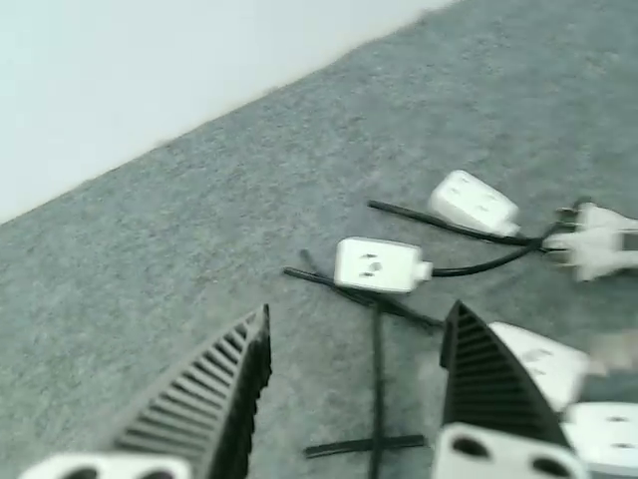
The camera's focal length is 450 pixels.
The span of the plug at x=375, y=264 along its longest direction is 60 millimetres.
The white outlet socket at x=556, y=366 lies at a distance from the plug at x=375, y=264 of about 112 millimetres.
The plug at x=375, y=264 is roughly 33 millimetres across.
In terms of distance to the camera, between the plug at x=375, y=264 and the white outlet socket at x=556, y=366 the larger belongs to the plug.
